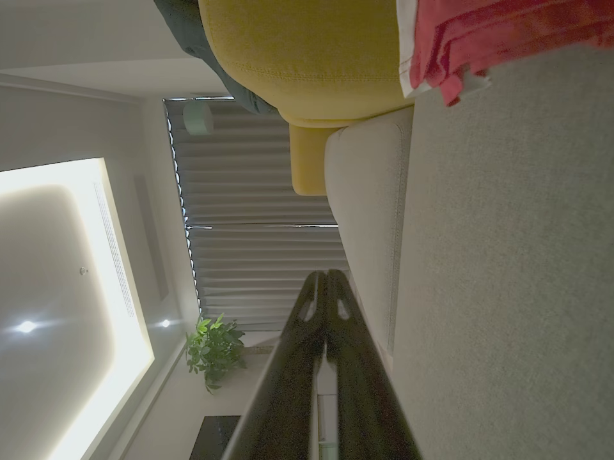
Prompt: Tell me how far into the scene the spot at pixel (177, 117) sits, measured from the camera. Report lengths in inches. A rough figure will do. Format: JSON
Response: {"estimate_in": 146}

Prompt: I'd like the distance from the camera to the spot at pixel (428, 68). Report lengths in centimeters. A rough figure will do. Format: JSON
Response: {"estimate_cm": 14}

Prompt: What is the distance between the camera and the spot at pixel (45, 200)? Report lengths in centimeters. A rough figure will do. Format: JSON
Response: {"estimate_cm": 231}

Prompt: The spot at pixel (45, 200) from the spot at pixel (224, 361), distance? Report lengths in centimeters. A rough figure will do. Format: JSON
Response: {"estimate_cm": 231}

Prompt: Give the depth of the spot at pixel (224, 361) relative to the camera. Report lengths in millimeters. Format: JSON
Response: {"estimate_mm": 3541}

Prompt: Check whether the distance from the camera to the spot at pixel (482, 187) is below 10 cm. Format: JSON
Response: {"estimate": false}

